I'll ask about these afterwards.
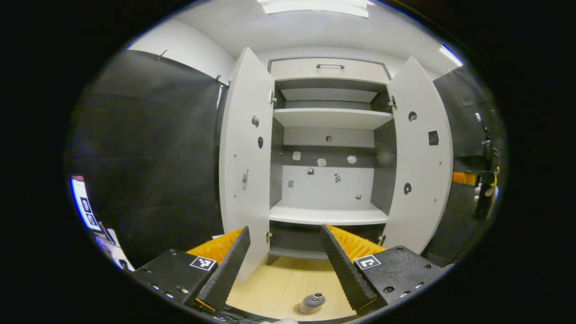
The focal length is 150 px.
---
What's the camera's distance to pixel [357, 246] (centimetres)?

9.1

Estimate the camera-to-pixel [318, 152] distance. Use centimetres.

71.7

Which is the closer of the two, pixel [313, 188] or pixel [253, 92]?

pixel [253, 92]

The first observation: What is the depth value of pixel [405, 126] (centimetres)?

32.2

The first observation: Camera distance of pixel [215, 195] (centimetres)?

101.9

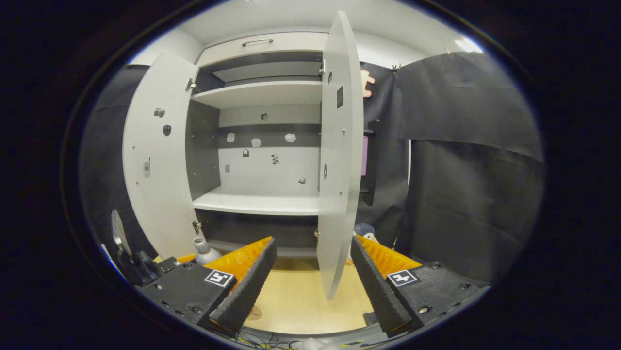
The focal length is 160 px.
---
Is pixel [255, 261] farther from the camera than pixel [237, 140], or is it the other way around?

pixel [237, 140]

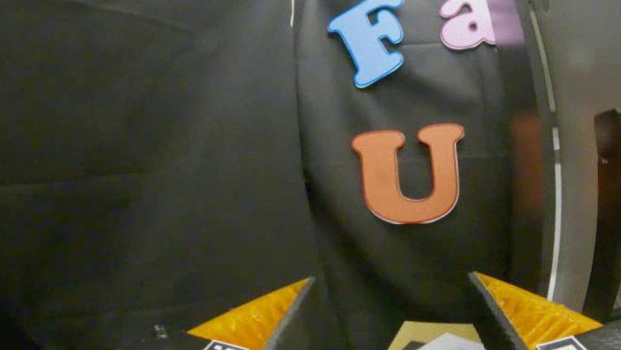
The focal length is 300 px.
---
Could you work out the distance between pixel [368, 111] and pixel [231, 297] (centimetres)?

68.3

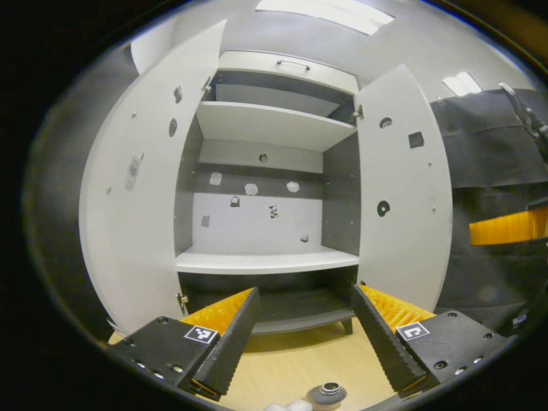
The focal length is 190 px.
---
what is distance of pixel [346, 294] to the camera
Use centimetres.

47.1

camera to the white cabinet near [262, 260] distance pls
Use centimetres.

46.0

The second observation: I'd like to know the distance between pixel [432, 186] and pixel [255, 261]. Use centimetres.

99.3

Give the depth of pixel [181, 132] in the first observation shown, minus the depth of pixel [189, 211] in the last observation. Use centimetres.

15.6

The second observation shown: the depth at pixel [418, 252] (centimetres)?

77.8

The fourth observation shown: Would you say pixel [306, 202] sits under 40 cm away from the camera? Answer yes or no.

No.

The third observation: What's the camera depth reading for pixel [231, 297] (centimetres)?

65.6

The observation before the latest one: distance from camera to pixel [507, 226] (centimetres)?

67.9

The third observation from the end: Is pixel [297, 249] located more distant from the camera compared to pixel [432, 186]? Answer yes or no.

No.

